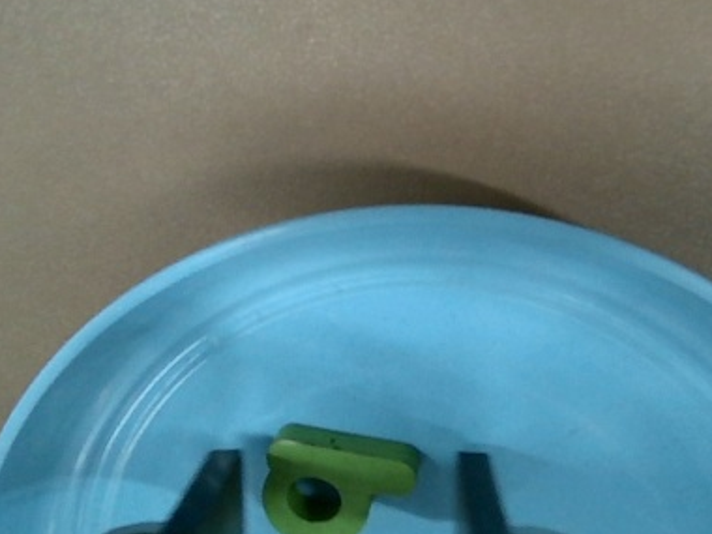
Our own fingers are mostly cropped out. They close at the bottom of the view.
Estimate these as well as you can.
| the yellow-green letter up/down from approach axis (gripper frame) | Up by 0.4 inches. |
